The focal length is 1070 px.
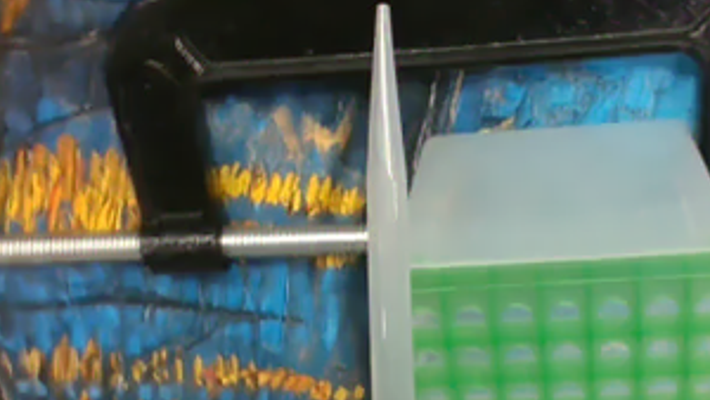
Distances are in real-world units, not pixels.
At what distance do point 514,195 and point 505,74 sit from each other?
0.073m

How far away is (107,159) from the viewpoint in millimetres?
515

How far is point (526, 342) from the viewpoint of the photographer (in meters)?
0.375

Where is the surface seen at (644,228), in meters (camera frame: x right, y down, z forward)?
(0.104, 0.010, 0.380)

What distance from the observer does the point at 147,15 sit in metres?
0.472

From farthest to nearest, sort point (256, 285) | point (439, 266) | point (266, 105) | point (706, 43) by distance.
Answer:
point (256, 285) > point (266, 105) > point (706, 43) > point (439, 266)

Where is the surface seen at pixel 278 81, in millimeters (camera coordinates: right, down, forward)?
(-34, -52, 478)

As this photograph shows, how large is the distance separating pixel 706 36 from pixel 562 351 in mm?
156

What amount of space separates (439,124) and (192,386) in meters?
0.204

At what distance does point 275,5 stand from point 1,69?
13.4cm

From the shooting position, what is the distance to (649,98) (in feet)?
1.535

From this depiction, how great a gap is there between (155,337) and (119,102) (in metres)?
0.136

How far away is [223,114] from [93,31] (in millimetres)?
66

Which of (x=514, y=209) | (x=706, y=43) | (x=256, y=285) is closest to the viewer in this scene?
(x=514, y=209)

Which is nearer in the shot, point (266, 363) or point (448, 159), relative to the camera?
point (448, 159)

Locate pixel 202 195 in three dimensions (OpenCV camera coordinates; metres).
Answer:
(-0.071, -0.002, 0.505)

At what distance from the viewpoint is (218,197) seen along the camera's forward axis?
0.519 meters

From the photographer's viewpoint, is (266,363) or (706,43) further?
(266,363)

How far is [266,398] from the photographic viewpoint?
0.572 m

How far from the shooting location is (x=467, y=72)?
1.548ft

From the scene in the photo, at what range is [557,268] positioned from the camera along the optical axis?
0.368m

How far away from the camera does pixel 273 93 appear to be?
19.32 inches

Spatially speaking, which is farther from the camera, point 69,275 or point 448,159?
point 69,275
